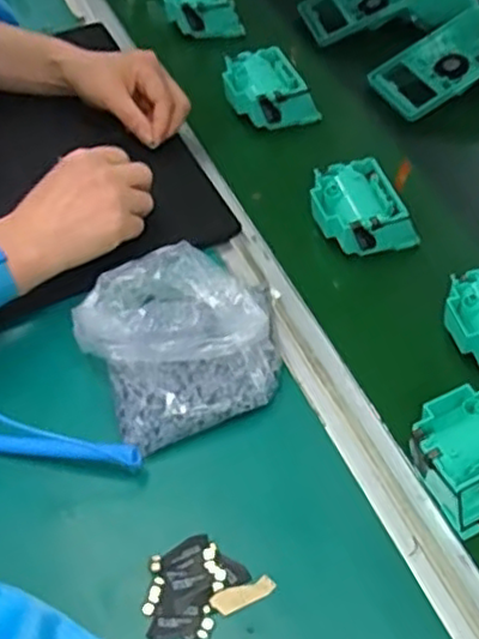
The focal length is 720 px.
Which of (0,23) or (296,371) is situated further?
(0,23)

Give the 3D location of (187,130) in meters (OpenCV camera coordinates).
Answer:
(-0.045, -0.171, 0.692)

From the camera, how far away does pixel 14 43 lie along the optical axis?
72.7 centimetres

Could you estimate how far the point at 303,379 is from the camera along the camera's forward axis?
515mm

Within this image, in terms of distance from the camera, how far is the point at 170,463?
1.561 feet

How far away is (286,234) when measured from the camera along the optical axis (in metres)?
0.655

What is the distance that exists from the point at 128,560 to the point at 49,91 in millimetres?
475

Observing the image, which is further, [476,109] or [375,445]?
[476,109]

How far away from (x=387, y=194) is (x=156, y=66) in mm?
238

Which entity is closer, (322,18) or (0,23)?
(0,23)

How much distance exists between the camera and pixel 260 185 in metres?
0.673

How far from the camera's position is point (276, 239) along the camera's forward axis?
2.150 ft

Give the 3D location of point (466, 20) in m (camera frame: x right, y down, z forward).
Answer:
(0.242, -0.314, 0.775)

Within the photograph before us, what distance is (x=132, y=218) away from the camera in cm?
56.8

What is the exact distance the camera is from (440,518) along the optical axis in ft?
1.428

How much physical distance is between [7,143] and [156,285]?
26.5 centimetres

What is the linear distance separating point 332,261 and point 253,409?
20.6 centimetres

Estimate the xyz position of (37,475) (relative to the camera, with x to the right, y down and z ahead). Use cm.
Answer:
(-13.0, 10.2, 47.8)

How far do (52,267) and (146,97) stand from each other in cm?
21.1

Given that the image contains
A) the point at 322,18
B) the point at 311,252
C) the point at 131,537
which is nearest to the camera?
the point at 131,537

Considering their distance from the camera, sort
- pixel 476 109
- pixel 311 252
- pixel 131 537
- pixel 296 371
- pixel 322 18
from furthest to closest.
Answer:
pixel 322 18, pixel 476 109, pixel 311 252, pixel 296 371, pixel 131 537

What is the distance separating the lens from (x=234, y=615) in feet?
1.334

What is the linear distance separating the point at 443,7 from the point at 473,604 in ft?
2.129
